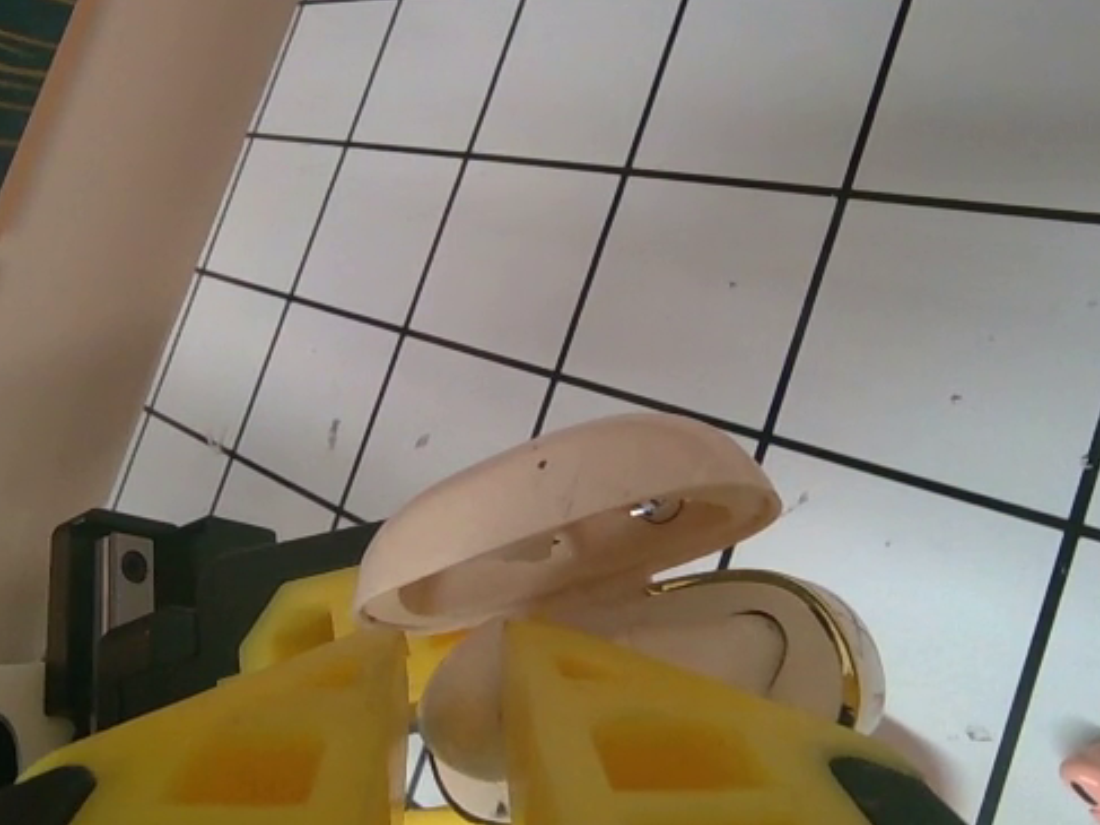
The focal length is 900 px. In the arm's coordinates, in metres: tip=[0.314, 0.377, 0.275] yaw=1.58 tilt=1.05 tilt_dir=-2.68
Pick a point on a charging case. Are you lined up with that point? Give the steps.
Charging case: pixel (556, 530)
Spot straight below the gripper: (956, 713)
Offset right in the image: about 0.011 m, ignoring height (the point only appears left of the landing spot because of the viewpoint)
Offset up in the image: about 0.014 m
Image right, in the arm's axes = (cos(yaw), sin(yaw)) = (cos(1.58), sin(1.58)) = (-0.009, 1.000)
Image up, in the arm's axes = (-sin(yaw), cos(yaw)) = (-1.000, -0.009)
Move = offset right * image right + offset up * image up = 0.011 * (-0.009, 1.000) + 0.014 * (-1.000, -0.009) = (-0.014, 0.011) m
Goal = tip + move = (0.314, 0.377) + (-0.014, 0.011) = (0.300, 0.388) m
Distance to move = sqrt((-0.014)^2 + 0.011^2) = 0.018 m
Lined up (within 0.02 m)? 0.018 < 0.02, so yes
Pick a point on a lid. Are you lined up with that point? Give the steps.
Lid: pixel (617, 500)
Spot straight below the gripper: (956, 713)
Offset right in the image: about 0.019 m, ignoring height (the point only appears left of the landing spot because of the viewpoint)
Offset up in the image: about 0.015 m
Image right, in the arm's axes = (cos(yaw), sin(yaw)) = (cos(1.58), sin(1.58)) = (-0.009, 1.000)
Image up, in the arm's axes = (-sin(yaw), cos(yaw)) = (-1.000, -0.009)
Move = offset right * image right + offset up * image up = 0.019 * (-0.009, 1.000) + 0.015 * (-1.000, -0.009) = (-0.015, 0.019) m
Goal = tip + move = (0.314, 0.377) + (-0.015, 0.019) = (0.299, 0.396) m
Distance to move = sqrt((-0.015)^2 + 0.019^2) = 0.024 m
Lined up (within 0.02 m)? 0.024 >= 0.02, so no
